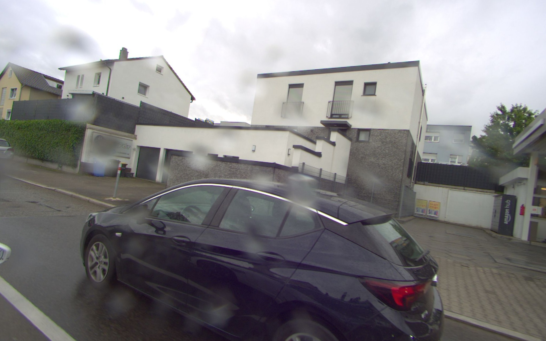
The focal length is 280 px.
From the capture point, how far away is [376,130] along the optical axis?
15914 millimetres

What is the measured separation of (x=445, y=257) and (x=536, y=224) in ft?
32.2

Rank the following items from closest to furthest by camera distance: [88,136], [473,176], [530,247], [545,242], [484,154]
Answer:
[530,247], [545,242], [88,136], [473,176], [484,154]

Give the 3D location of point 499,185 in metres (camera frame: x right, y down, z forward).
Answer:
(15.19, 0.46, 18.92)

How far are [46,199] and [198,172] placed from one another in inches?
195

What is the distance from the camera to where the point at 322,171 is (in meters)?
13.4

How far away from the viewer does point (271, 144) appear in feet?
44.3

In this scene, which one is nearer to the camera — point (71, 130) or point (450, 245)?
point (450, 245)

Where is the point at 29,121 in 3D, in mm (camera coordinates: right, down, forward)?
(-18883, -4198, 21635)

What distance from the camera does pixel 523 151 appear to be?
1343cm

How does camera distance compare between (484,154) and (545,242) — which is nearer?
(545,242)

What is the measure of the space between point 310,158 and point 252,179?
10.1 ft

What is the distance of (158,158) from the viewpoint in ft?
59.5

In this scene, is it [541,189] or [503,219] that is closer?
[541,189]

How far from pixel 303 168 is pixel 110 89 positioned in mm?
21789

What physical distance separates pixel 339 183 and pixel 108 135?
1432 cm

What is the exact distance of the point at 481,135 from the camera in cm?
2631

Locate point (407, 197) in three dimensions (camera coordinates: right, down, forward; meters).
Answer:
(7.62, 1.08, 16.12)

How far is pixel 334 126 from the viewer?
55.3 ft

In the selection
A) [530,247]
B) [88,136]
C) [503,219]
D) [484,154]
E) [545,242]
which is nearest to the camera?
[530,247]

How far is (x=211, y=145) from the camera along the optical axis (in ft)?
50.9

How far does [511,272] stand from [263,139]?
1027 cm

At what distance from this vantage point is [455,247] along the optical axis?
919 centimetres
